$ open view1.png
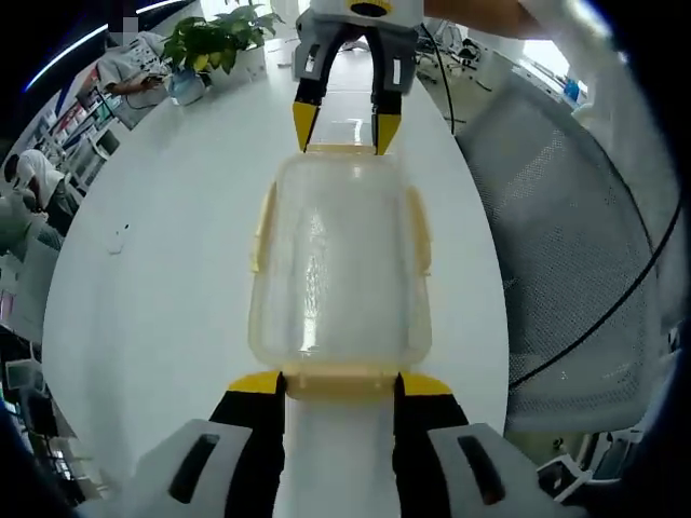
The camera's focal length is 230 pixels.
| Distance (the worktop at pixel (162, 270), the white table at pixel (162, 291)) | 0.032 m |
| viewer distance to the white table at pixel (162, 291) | 0.224 m |
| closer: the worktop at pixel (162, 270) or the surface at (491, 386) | the surface at (491, 386) |
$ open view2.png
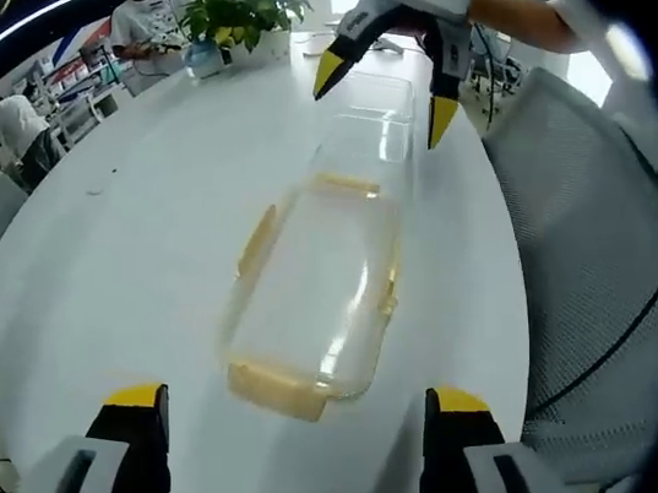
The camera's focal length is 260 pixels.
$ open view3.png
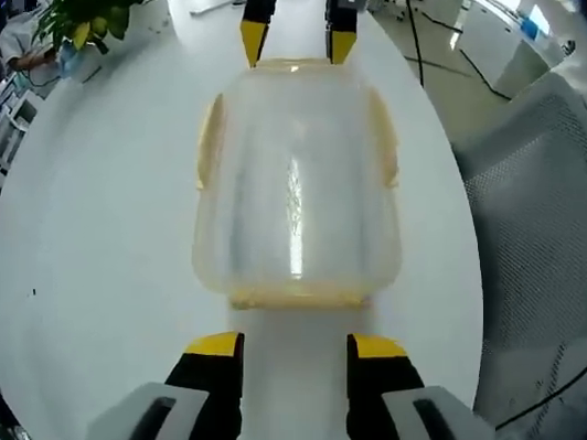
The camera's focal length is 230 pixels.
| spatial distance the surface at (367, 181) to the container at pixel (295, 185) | 0.066 m |
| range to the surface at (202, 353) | 0.081 m |
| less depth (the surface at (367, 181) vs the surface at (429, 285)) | the surface at (429, 285) |
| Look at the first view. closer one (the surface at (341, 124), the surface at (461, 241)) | the surface at (461, 241) |
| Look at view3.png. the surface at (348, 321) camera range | 0.163 m |
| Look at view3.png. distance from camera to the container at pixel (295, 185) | 0.202 m |
